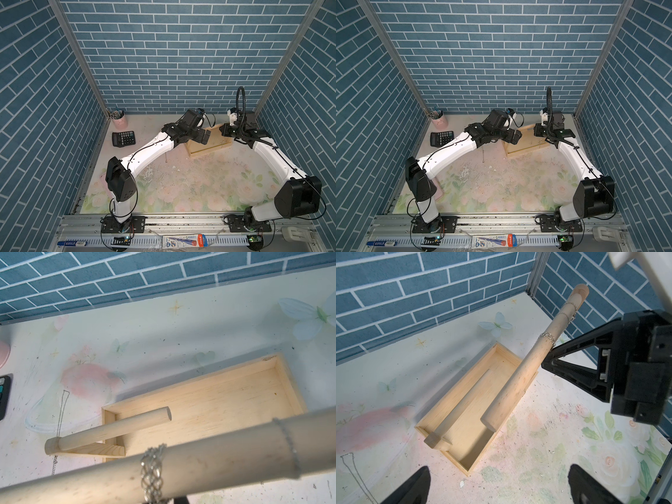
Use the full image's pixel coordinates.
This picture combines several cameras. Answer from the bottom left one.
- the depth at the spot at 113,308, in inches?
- Estimated at 19.7 in.
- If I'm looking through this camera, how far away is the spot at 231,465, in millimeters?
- It's about 72 mm away.
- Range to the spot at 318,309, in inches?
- Looks like 13.2 in.
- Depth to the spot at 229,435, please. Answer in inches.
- It's roughly 3.1 in from the lens.
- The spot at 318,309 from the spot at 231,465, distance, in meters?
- It's about 0.370 m.
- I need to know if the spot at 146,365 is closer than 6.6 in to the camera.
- no
